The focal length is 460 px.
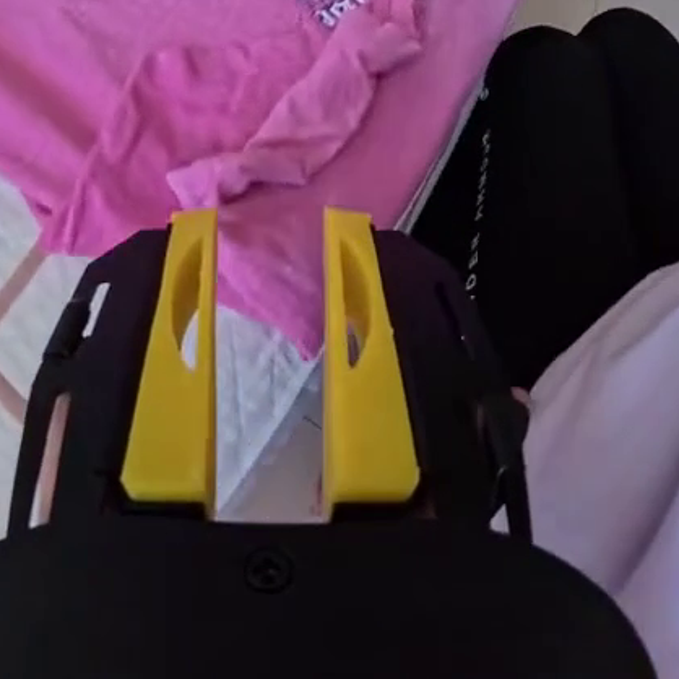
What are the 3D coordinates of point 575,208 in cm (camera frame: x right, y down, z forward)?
(18.2, -8.8, 31.7)

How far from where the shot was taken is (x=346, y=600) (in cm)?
5.4

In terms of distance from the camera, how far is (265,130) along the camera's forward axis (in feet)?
0.744

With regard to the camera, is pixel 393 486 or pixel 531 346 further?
pixel 531 346

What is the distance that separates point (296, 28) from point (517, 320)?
24.4 centimetres

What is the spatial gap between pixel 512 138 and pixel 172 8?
0.953 feet

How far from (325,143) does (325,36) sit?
81 mm

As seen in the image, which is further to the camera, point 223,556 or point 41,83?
point 41,83

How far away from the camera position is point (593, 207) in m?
0.315

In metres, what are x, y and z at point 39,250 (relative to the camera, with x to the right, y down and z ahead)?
(-0.165, -0.042, 0.213)

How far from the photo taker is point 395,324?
9.3 cm

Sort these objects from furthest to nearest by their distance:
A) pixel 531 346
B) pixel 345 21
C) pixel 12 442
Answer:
pixel 531 346, pixel 345 21, pixel 12 442

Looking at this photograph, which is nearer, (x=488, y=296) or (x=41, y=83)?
(x=41, y=83)

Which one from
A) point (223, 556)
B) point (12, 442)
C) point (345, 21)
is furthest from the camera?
point (345, 21)

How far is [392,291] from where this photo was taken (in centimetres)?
9.8

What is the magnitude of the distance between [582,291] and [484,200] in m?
0.112

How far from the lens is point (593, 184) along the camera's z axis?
0.319 metres

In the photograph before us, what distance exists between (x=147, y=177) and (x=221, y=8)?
132 millimetres

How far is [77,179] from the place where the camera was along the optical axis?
0.716ft

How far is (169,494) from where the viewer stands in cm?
6.6

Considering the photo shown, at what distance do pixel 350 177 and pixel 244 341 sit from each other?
10.7 cm

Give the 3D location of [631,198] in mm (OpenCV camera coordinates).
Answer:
(237, -95, 318)

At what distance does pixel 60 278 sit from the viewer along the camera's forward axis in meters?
0.214
